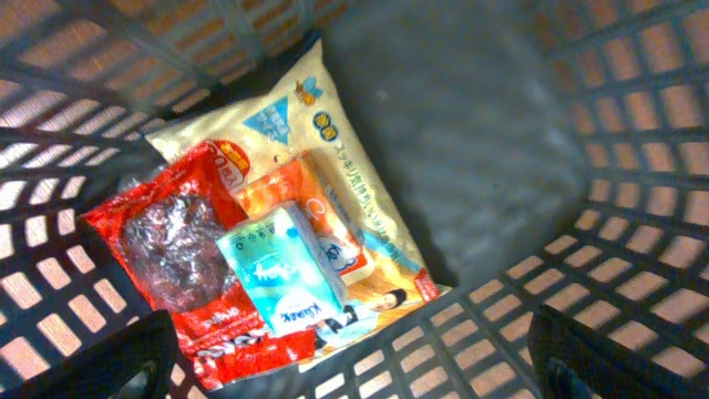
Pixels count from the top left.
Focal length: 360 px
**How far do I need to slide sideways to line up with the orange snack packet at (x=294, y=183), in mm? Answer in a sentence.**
I need to move sideways to line up with the orange snack packet at (x=294, y=183), and the move is 38 millimetres left.

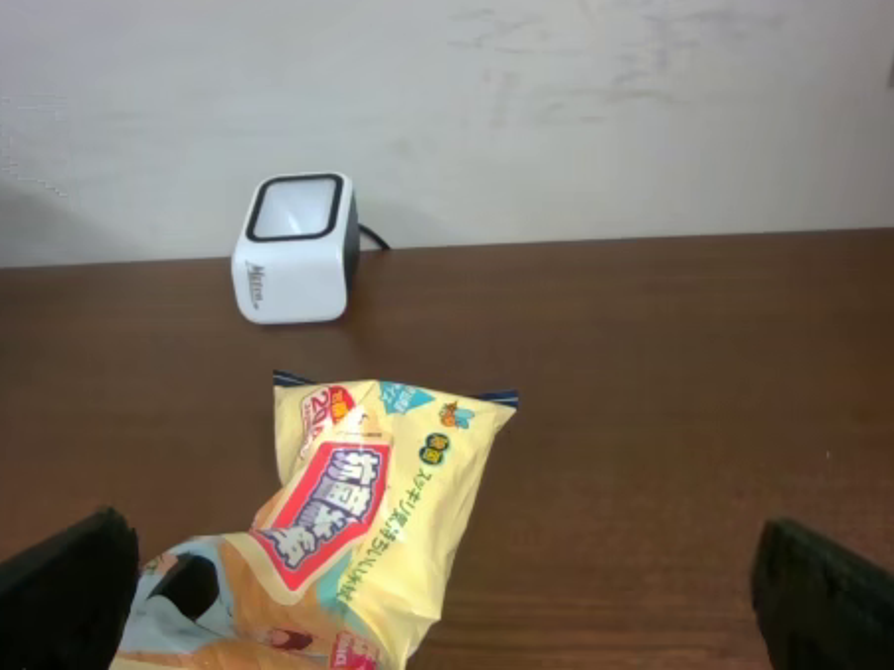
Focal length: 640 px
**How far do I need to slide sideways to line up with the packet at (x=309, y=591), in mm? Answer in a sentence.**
I need to move sideways to line up with the packet at (x=309, y=591), and the move is 53 millimetres left.

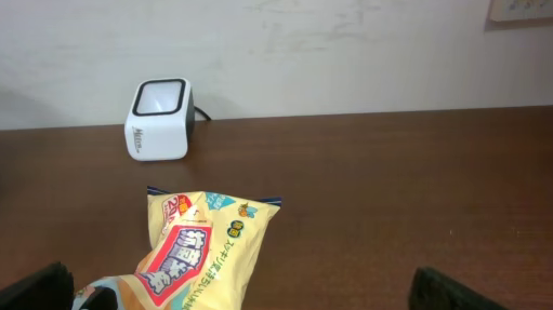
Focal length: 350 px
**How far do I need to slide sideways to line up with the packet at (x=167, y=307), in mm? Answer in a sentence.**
I need to move sideways to line up with the packet at (x=167, y=307), and the move is 52 millimetres left.

